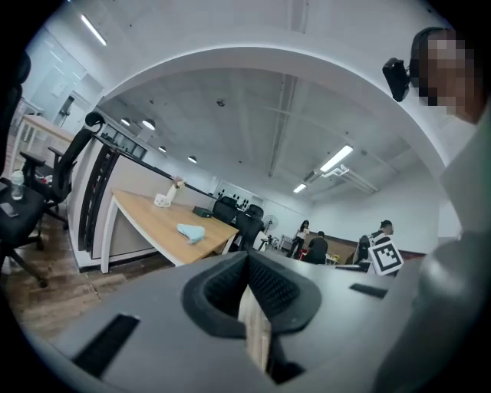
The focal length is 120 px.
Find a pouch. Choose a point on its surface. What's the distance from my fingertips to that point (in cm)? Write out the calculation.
Where the fingertips would meet: pixel (253, 248), depth: about 11.0 cm
Pouch: pixel (190, 231), depth: about 61.2 cm
Ahead = object depth - fingertip depth = 61.2 - 11.0 = 50.2 cm
Right of the fingertips: about -32.2 cm
Down from the fingertips: about 15.2 cm
Straight-line distance = sqrt(ahead^2 + right^2 + down^2) = sqrt(50.2^2 + (-32.2)^2 + 15.2^2) = 61.5 cm
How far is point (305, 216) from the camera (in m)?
5.258
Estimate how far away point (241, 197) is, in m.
5.638
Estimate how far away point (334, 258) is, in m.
2.678
